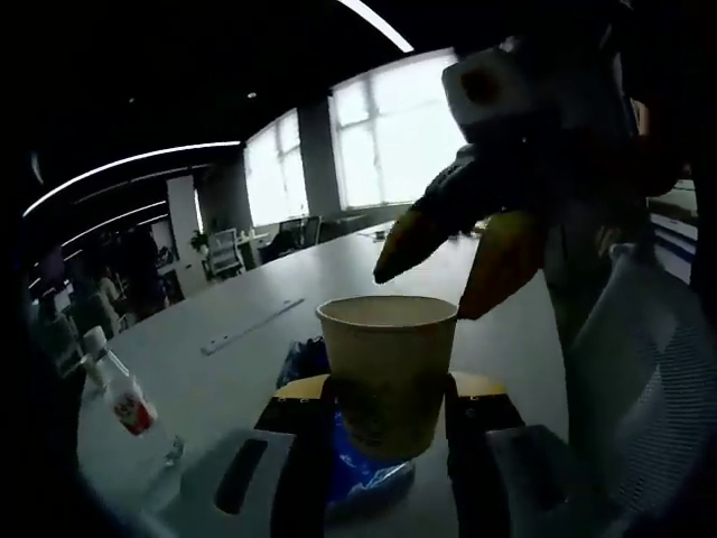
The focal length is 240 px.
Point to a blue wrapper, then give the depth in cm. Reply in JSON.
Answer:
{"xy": [361, 465], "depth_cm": 14.6}

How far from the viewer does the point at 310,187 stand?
3.079 m

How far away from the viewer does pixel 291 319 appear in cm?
48.1

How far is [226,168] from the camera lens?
157.27 inches

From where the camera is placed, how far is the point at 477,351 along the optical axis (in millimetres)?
309

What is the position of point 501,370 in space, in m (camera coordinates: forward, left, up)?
(0.262, -0.154, -0.121)

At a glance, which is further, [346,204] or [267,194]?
[267,194]

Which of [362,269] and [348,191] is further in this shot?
[348,191]

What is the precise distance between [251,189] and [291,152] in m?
1.285

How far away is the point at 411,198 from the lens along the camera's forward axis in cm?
248.6

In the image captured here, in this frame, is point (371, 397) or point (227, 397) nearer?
point (371, 397)

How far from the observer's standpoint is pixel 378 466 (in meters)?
0.149

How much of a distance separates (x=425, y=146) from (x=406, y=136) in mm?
258

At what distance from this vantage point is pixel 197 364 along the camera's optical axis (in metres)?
0.326

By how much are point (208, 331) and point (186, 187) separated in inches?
220.32

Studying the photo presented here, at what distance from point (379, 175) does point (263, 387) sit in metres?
2.650

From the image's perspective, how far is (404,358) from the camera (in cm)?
8.7

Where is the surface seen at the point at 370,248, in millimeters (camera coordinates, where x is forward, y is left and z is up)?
(1083, 52, 130)
